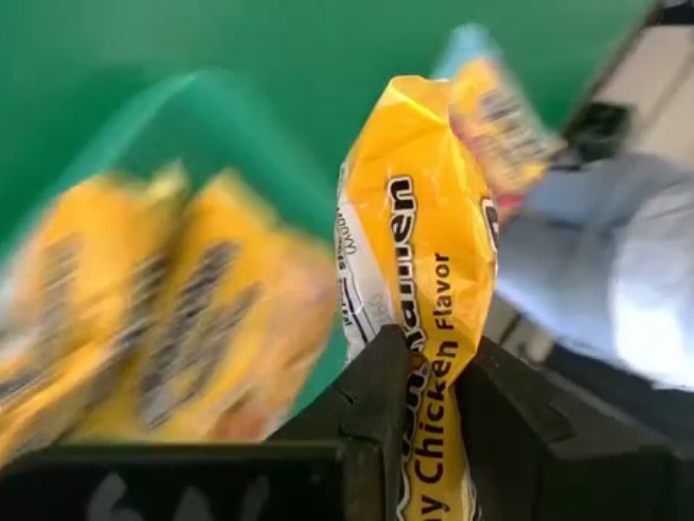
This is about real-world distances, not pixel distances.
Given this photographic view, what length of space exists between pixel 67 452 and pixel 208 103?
0.23 metres

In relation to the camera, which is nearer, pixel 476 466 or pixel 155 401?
pixel 476 466

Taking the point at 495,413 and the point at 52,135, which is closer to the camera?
the point at 495,413

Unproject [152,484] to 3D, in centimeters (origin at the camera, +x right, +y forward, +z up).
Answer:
(-1.5, 3.7, -1.7)

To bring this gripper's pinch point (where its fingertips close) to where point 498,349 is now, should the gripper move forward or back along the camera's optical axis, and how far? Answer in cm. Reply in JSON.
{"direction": "back", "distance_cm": 2.0}

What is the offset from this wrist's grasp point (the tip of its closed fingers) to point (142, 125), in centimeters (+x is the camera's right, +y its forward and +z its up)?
(-11.1, 11.0, 8.1)

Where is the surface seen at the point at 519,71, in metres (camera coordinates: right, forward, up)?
(0.138, 0.362, 0.150)

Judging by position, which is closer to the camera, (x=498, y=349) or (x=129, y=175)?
(x=498, y=349)

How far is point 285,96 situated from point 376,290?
193 millimetres

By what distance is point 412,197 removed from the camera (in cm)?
9.3

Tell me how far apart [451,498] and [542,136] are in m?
0.31

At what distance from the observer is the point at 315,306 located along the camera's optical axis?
1.002 feet

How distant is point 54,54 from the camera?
0.20 meters

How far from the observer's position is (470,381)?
0.282 feet

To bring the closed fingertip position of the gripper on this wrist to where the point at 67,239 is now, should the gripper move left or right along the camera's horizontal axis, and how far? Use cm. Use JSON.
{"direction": "left", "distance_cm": 12.6}

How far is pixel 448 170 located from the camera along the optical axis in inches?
3.56

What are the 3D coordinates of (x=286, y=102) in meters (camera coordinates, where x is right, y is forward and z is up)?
(-0.033, 0.263, 0.087)

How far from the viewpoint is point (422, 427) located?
89 millimetres

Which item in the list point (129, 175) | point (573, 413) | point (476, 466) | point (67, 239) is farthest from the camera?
point (129, 175)

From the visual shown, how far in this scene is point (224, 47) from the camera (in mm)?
235

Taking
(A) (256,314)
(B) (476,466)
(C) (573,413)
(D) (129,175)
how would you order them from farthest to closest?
(A) (256,314), (D) (129,175), (B) (476,466), (C) (573,413)

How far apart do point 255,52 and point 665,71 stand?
204.8 centimetres

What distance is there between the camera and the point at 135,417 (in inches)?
9.50

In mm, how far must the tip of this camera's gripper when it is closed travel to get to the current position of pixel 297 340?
206

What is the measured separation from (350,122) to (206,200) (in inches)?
4.11

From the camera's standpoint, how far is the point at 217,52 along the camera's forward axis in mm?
235

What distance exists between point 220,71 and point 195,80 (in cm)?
1.6
